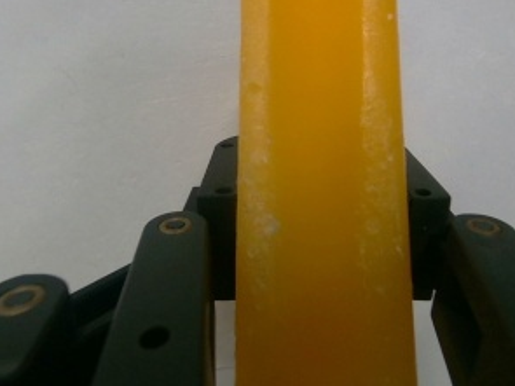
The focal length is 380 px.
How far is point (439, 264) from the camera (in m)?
0.082
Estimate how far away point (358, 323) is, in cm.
6.9
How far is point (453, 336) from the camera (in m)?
0.075
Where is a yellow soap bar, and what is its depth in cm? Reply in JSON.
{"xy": [325, 325], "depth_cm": 6.9}
